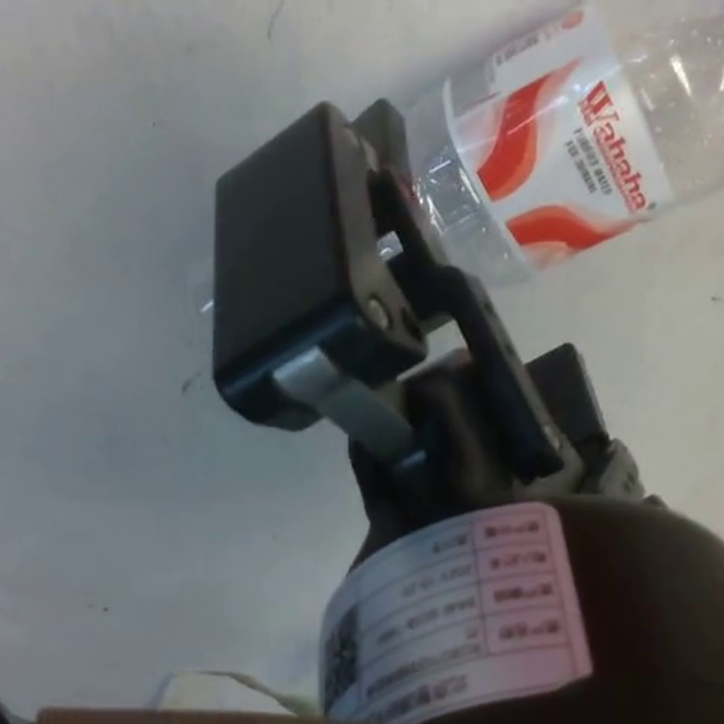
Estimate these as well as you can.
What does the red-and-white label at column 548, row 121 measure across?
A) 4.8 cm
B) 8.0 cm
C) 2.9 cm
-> A
